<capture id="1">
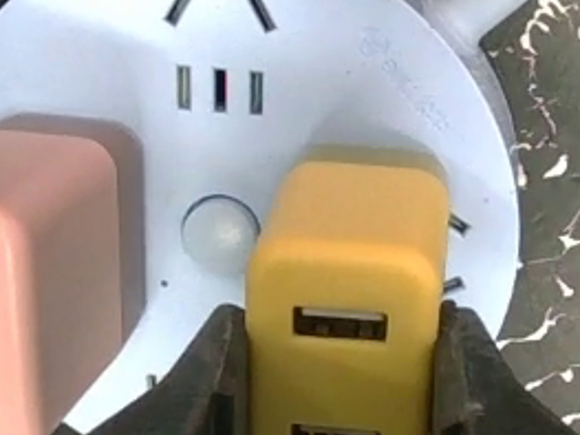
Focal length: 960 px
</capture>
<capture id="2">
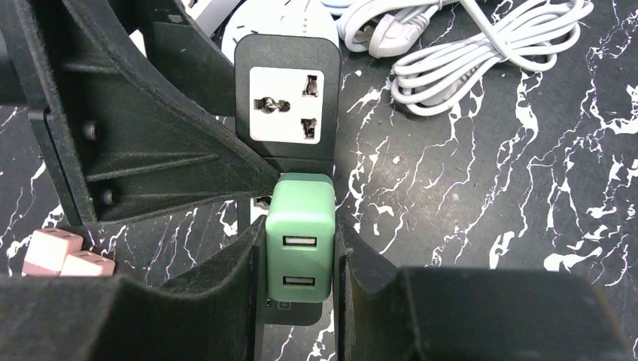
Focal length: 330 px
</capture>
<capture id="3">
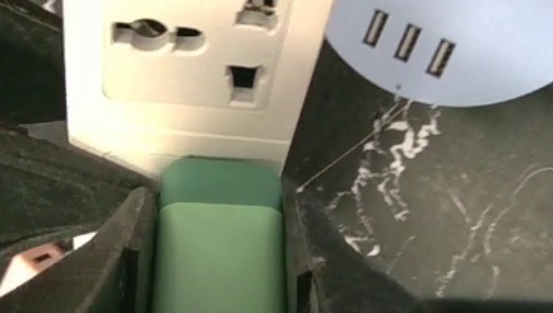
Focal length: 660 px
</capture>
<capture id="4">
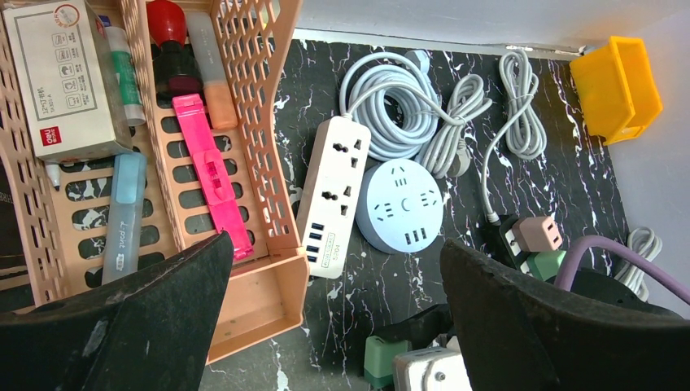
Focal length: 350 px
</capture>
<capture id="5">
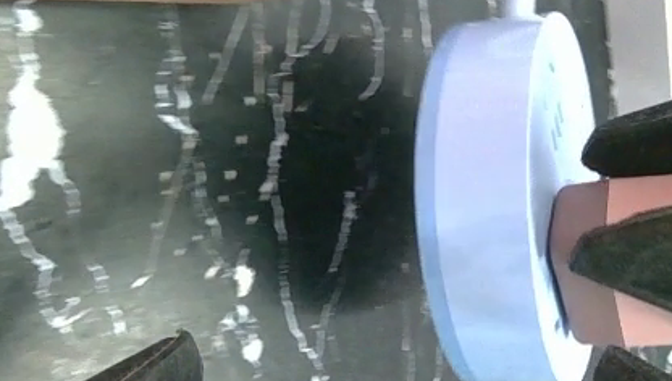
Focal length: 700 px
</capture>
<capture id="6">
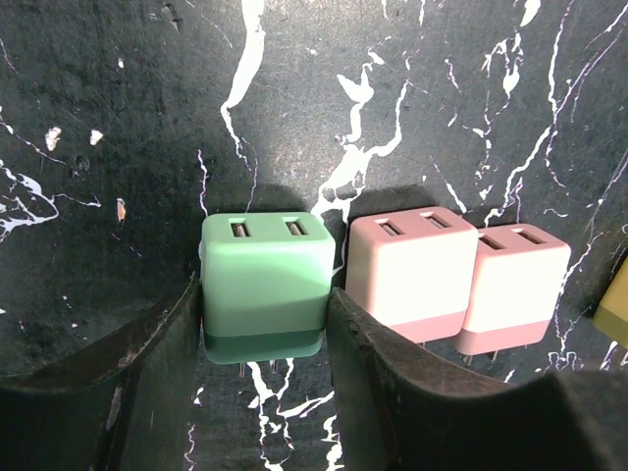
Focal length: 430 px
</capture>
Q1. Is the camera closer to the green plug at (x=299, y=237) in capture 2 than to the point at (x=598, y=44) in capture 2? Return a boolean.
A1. true

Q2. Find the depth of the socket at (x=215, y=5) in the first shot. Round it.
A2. 0.16 m

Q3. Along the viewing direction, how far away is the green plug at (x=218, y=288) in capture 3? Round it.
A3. 0.12 m

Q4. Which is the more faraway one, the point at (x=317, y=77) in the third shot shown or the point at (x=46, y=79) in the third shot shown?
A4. the point at (x=317, y=77) in the third shot shown

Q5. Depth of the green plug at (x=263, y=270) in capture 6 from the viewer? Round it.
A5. 0.13 m

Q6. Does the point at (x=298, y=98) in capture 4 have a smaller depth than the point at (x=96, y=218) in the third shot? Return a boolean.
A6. false

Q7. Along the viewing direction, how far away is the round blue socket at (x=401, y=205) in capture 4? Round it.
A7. 0.40 m

